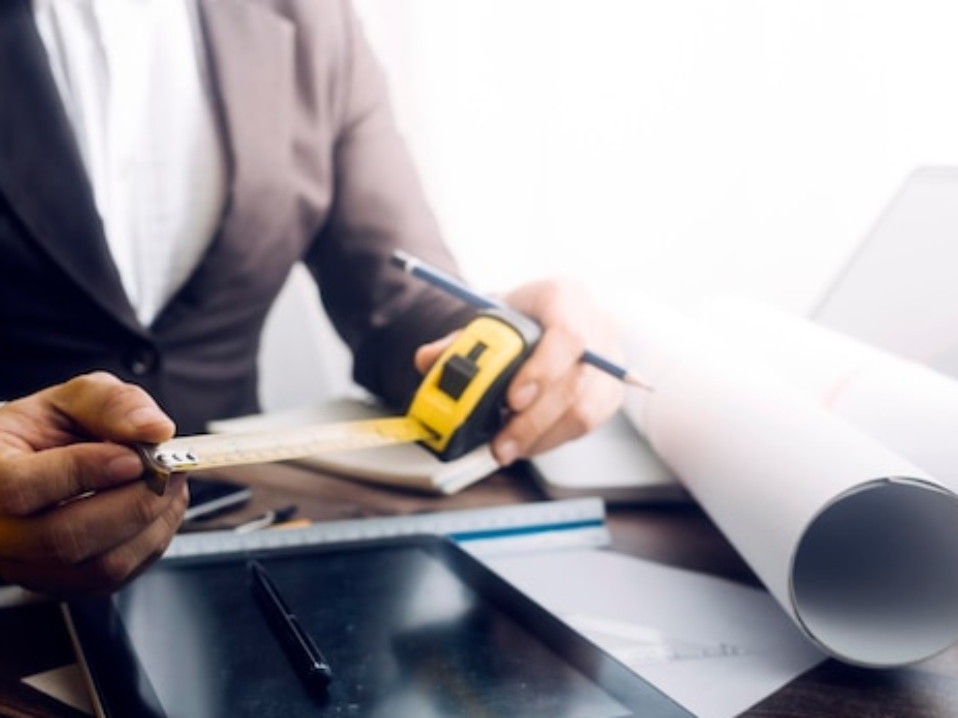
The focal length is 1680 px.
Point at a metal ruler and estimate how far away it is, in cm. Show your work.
Position in the image: (441, 524)
Edge pixels: (168, 549), (603, 520)
Size in the image = sqrt((603 - 168)^2 + (549 - 520)^2) = 436 px
Actual size: about 21.4 cm
Depth = focal length * actual size / size in the image = 1680 * 21.4 / 436 = 82.5 cm
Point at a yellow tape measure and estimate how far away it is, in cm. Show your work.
Position in the image: (427, 421)
Edge pixels: (150, 483), (539, 338)
Size in the image = sqrt((539 - 150)^2 + (483 - 338)^2) = 415 px
Actual size: about 20.4 cm
Depth = focal length * actual size / size in the image = 1680 * 20.4 / 415 = 82.6 cm
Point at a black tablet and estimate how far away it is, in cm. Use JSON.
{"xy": [350, 685], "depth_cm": 65.4}
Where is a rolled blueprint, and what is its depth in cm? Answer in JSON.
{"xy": [812, 497], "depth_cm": 70.1}
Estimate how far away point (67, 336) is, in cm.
103.4
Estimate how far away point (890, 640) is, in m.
0.703
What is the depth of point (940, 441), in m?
0.792
